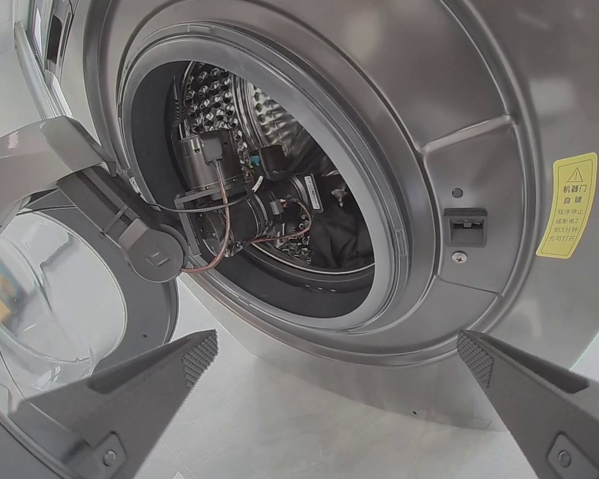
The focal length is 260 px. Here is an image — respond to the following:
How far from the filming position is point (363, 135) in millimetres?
111

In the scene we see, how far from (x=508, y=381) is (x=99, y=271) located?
456 mm

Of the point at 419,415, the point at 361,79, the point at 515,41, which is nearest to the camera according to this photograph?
the point at 515,41

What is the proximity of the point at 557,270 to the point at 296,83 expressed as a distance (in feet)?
0.53

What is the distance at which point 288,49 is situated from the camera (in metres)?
0.10

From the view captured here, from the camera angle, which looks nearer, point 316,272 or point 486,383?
point 486,383

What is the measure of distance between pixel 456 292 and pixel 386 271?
0.161 feet

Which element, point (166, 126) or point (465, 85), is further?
point (166, 126)

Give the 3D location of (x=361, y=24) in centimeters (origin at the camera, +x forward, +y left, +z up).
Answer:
(7.7, -2.2, 8.3)

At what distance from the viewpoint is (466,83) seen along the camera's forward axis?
7.1cm

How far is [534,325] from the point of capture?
123 mm

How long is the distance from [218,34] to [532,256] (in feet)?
0.65

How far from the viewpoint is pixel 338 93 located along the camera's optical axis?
105 mm

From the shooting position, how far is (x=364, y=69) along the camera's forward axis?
9.1 cm

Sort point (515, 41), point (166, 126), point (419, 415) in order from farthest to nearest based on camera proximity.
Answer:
point (419, 415) > point (166, 126) > point (515, 41)

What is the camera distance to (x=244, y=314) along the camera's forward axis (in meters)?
0.42

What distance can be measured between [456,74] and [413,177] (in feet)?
0.17

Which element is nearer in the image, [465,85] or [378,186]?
[465,85]

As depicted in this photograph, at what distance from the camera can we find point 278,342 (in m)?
0.43

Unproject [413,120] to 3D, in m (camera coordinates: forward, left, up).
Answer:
(0.095, -0.048, 0.050)

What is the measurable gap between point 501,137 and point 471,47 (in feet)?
0.12

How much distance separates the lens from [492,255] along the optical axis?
11.5 centimetres

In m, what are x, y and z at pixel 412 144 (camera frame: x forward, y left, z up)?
(0.103, -0.051, 0.042)
